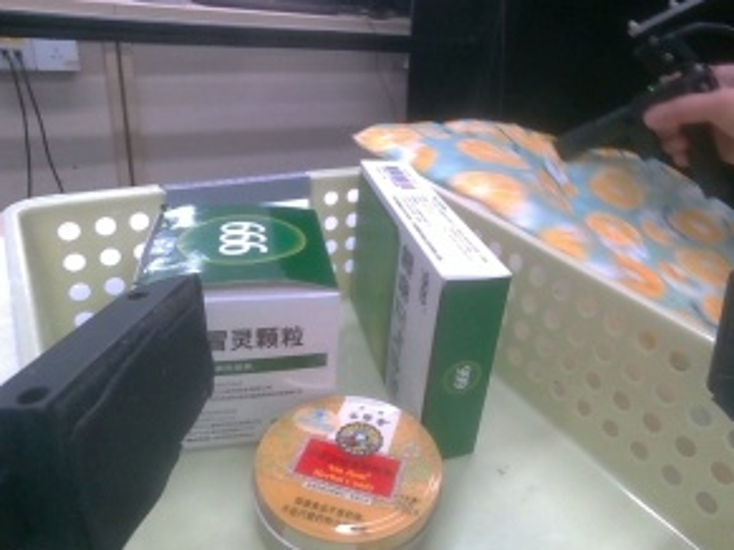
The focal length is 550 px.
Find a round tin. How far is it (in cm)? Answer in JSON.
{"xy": [349, 462], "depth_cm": 20.4}
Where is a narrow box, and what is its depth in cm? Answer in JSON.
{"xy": [430, 288], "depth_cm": 21.0}
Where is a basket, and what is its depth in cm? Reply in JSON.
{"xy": [601, 359], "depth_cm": 24.0}
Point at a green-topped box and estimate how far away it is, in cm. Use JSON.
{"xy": [250, 245], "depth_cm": 23.2}
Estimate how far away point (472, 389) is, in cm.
22.7
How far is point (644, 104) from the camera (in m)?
0.453
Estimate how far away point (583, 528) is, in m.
0.219
